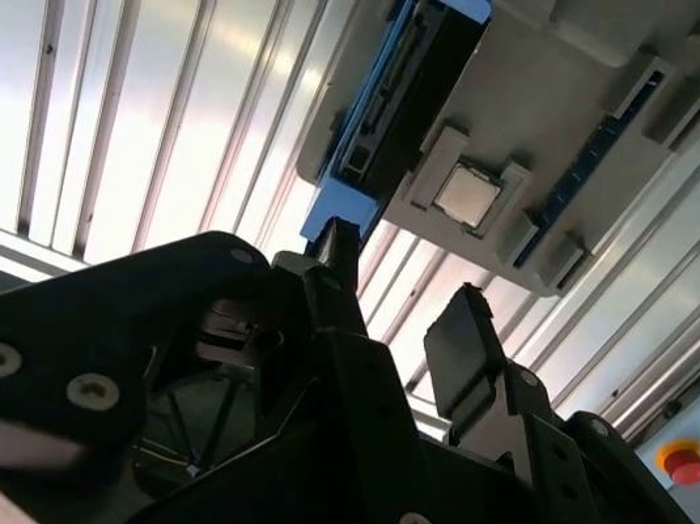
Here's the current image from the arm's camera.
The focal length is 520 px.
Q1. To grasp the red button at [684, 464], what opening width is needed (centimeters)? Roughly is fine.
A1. 3 cm.

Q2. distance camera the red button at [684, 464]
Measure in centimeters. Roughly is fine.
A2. 40 cm.

